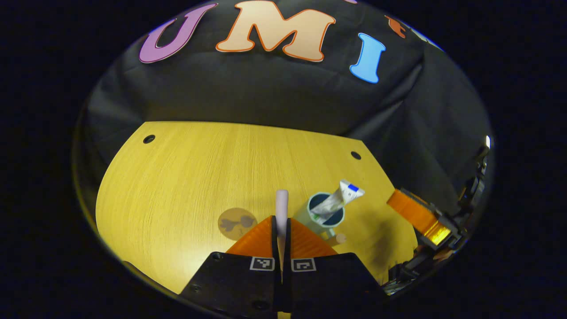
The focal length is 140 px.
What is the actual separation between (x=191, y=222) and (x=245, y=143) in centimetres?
32.9

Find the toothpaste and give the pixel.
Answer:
(339, 200)

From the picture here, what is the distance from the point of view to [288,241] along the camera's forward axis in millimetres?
96

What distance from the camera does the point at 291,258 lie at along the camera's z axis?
0.228 feet

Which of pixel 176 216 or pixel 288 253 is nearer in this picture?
pixel 288 253

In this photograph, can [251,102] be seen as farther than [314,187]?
Yes

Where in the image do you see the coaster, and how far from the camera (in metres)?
(237, 223), 0.261 metres

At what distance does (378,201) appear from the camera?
1.333 feet

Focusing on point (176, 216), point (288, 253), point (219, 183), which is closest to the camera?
point (288, 253)

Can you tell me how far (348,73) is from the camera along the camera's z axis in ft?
1.30

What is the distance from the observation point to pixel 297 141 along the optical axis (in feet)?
1.79

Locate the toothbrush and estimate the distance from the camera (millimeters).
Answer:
(282, 206), 134 millimeters

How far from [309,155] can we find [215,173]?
1.054 ft

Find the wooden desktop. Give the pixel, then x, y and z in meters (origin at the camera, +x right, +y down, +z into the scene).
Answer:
(186, 177), at (-0.264, 0.049, 0.319)

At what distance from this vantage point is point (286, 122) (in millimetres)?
578

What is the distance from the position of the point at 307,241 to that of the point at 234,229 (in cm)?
21.4

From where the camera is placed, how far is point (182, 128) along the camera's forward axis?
1.472 ft

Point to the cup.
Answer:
[325,215]

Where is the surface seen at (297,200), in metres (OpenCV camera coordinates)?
(0.035, 0.111, 0.339)

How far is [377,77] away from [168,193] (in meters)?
0.86

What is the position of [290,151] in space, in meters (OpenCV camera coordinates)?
(0.024, -0.040, 0.483)

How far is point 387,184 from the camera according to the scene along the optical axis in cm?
50.4
